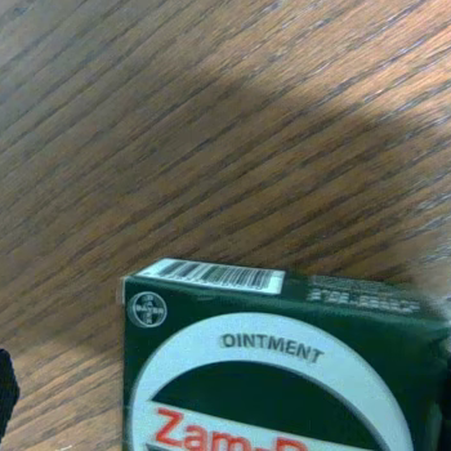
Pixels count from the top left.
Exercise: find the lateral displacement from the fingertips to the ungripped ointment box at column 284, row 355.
right: 16 mm
